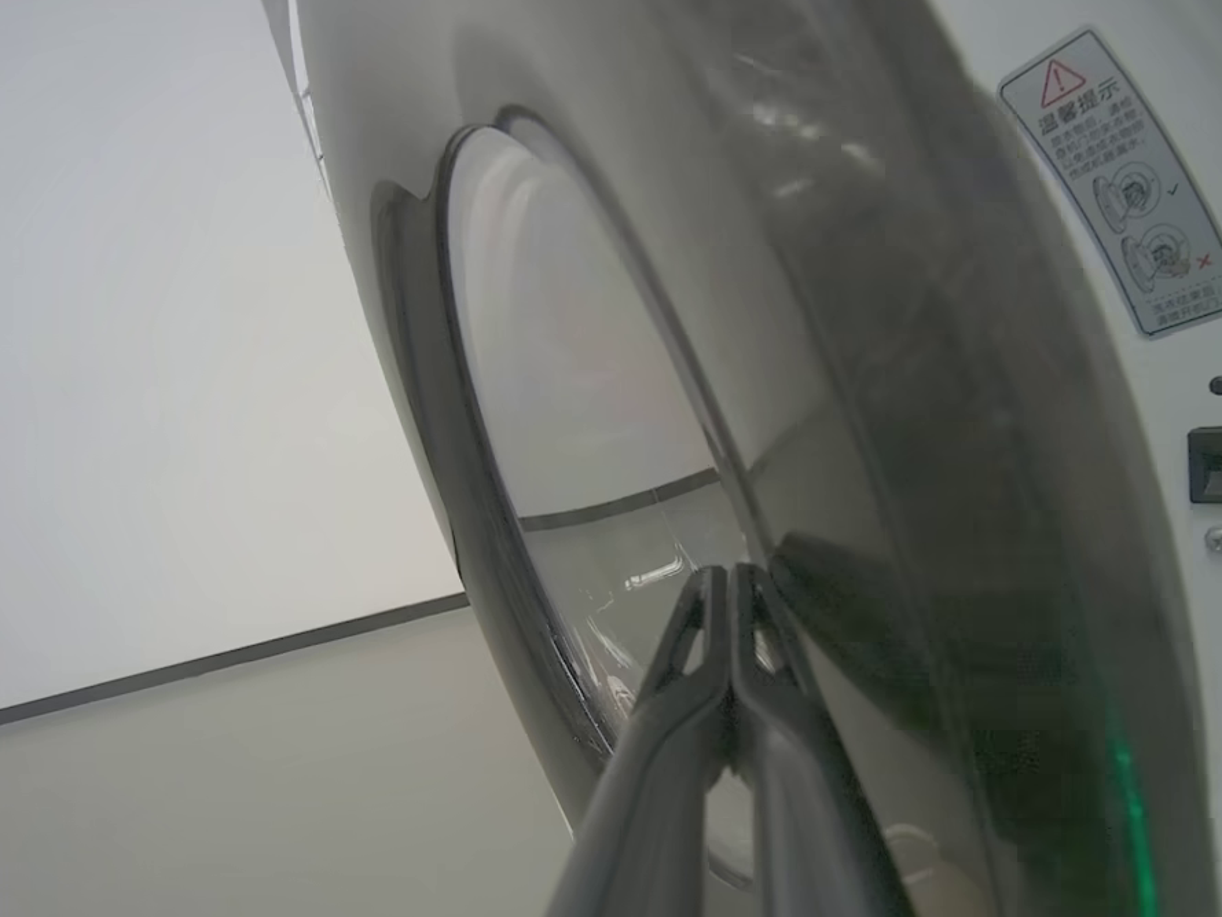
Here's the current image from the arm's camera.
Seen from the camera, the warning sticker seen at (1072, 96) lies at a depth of 148 millimetres.
